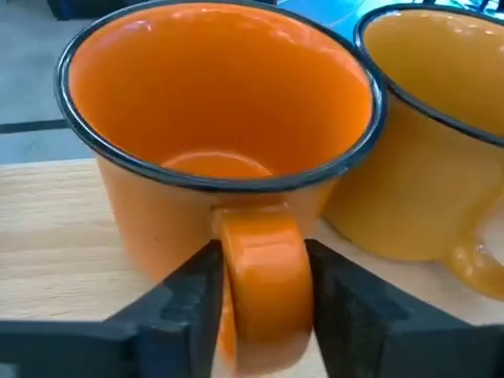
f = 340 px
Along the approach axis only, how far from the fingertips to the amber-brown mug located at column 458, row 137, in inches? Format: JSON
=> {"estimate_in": 1.3}
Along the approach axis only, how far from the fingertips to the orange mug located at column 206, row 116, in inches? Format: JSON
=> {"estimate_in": 3.4}
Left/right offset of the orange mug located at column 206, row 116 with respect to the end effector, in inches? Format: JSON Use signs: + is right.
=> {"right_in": -0.9}
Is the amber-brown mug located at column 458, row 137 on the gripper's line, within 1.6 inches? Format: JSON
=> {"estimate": false}
